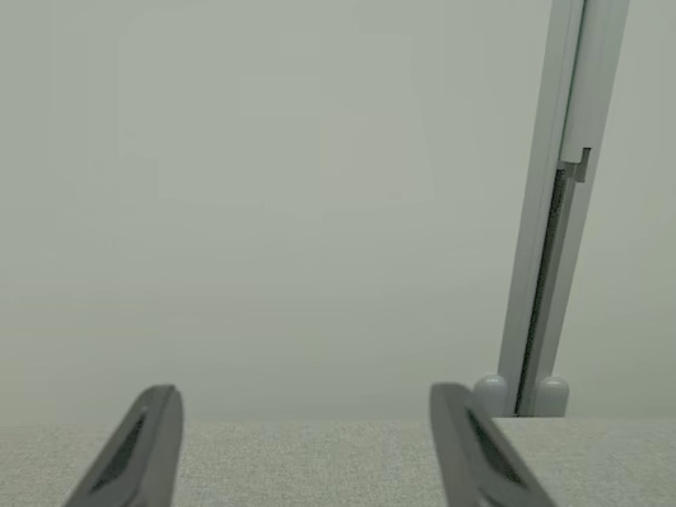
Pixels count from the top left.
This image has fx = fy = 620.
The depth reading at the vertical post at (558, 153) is 27.0 in.
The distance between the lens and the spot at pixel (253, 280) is 28.1 in.
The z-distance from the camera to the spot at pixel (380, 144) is 26.6 in.
